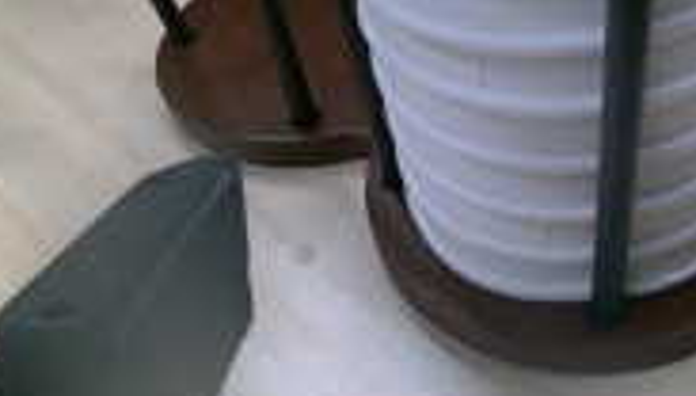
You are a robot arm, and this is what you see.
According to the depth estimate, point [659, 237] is 15.8 cm from the camera.
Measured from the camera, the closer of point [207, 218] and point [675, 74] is point [207, 218].
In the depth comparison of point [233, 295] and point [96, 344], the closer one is point [96, 344].
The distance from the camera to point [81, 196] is 25.3 cm.
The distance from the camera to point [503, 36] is 12.4 cm.
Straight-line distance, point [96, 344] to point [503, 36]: 7.8 cm.
